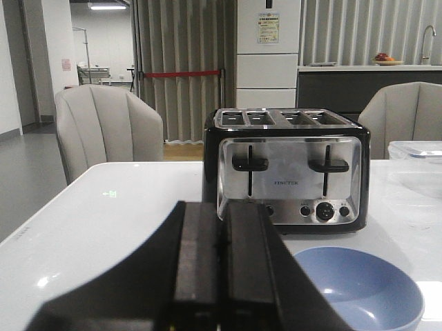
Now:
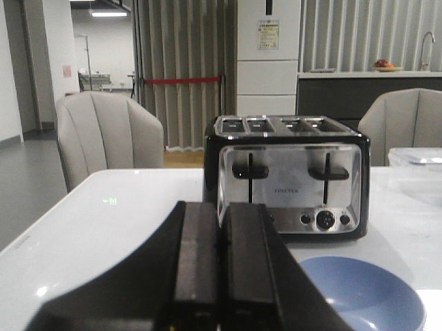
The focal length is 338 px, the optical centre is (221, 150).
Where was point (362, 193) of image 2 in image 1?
[362, 185]
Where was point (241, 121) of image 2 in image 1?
[241, 114]
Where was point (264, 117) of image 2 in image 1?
[263, 110]
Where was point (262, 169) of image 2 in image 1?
[262, 161]
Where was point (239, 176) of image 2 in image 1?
[239, 168]
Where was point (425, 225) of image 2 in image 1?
[424, 217]
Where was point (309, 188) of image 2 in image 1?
[308, 180]
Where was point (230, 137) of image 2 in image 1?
[230, 130]
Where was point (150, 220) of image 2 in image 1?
[150, 212]
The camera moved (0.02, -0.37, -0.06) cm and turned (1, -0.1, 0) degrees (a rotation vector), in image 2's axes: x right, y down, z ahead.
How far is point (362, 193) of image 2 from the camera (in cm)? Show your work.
Same point in image 1: (362, 185)
Lens distortion: small
Without the rotation = (362, 185) rotated by (-1, 0.1, 0) degrees = (363, 191)
Parallax in y = 191 − 193 = -2 px, too small to triangulate
Depth by eye ≈ 51.5 cm
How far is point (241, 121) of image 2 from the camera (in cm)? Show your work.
Same point in image 1: (241, 114)
Lens distortion: small
Without the rotation = (241, 114) rotated by (-1, 0.1, 0) degrees = (242, 120)
Parallax in x = 242 − 241 = 1 px, too small to triangulate
Depth by eye ≈ 67.1 cm
